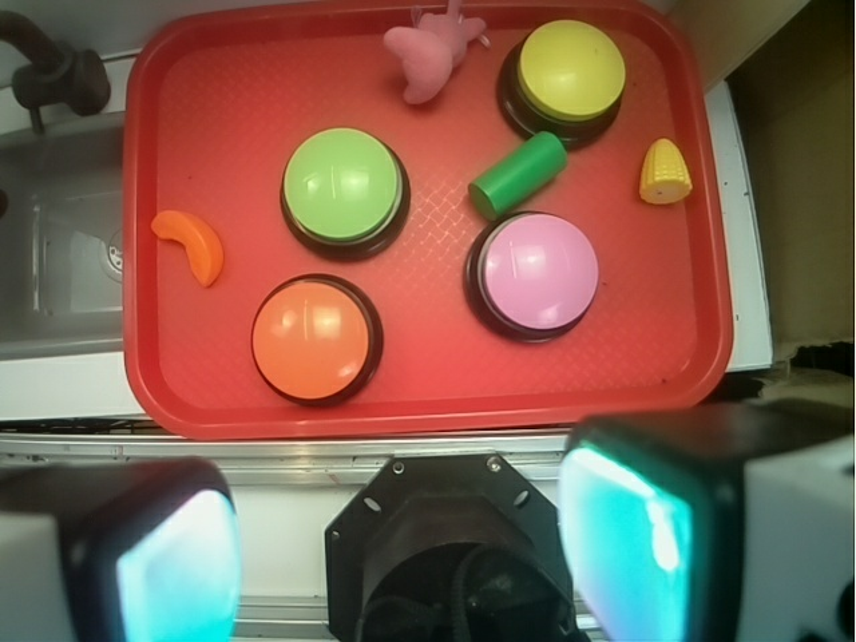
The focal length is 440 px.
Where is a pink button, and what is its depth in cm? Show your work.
Position in the image: (538, 274)
Endpoints: (482, 272), (598, 272)
Apparent span = 598 - 482 = 116 px
Real span ~ 7.4 cm
Depth = focal length * real span / apparent span = 440 * 7.4 / 116 = 28.1 cm
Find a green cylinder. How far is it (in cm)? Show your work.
Position in the image: (520, 175)
Endpoints: (477, 207), (562, 143)
Apparent span = sqrt((562 - 477)**2 + (207 - 143)**2) = 106 px
Real span ~ 6.7 cm
Depth = focal length * real span / apparent span = 440 * 6.7 / 106 = 27.8 cm
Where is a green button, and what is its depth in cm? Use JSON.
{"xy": [344, 187], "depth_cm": 27.5}
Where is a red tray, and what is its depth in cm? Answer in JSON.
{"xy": [696, 268], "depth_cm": 30.2}
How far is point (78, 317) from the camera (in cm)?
30.6
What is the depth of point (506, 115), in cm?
30.1
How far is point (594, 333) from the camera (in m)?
0.299
